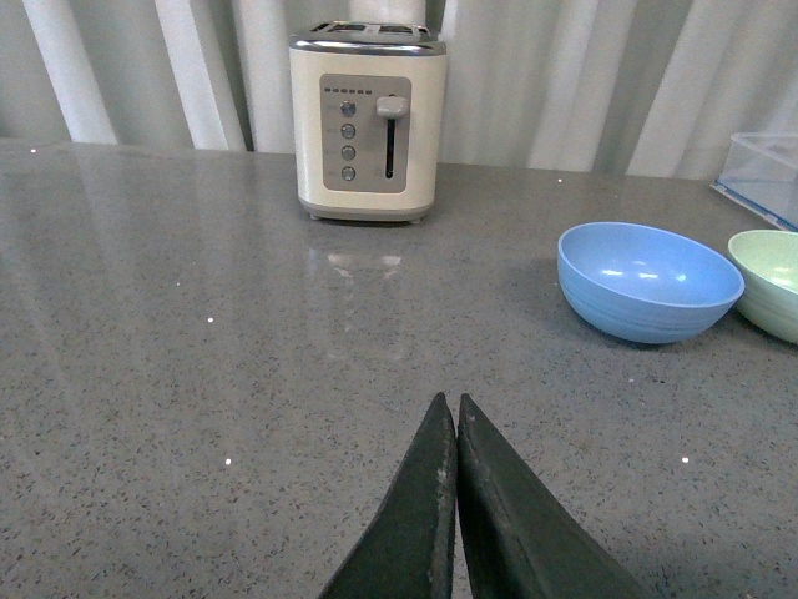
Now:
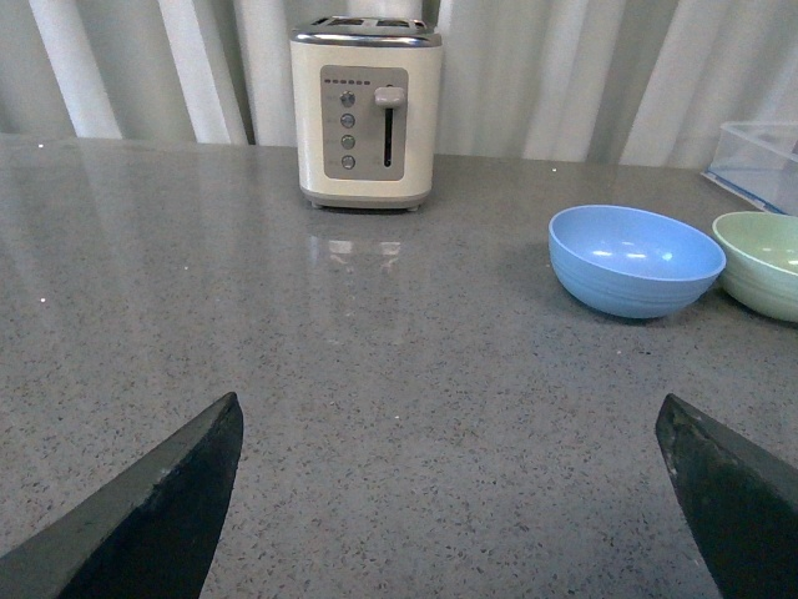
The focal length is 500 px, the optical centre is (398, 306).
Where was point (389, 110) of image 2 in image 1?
[391, 120]
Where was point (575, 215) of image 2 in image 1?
[584, 232]
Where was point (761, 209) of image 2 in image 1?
[774, 224]
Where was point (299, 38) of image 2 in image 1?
[299, 45]
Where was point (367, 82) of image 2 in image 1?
[368, 92]
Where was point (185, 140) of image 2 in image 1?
[181, 146]
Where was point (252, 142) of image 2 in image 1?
[250, 149]
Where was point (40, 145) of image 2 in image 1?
[32, 150]
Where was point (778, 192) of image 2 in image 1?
[789, 205]
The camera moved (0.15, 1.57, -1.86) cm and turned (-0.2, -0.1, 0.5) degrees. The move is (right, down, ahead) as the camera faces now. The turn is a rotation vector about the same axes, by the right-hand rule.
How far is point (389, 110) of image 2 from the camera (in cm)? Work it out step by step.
Same point in image 1: (391, 120)
Lens distortion: small
With the camera's turn undone = (391, 120) rotated by (0.2, 0.1, -0.5) degrees = (390, 118)
Disparity in y = 118 − 110 = 8 px, too small to triangulate
Depth by eye ≈ 49.1 cm
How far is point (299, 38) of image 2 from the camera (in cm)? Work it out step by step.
Same point in image 1: (299, 45)
Lens distortion: small
With the camera's turn undone = (299, 45) rotated by (0.2, 0.1, -0.5) degrees = (297, 44)
Disparity in y = 44 − 38 = 6 px, too small to triangulate
Depth by eye ≈ 46.4 cm
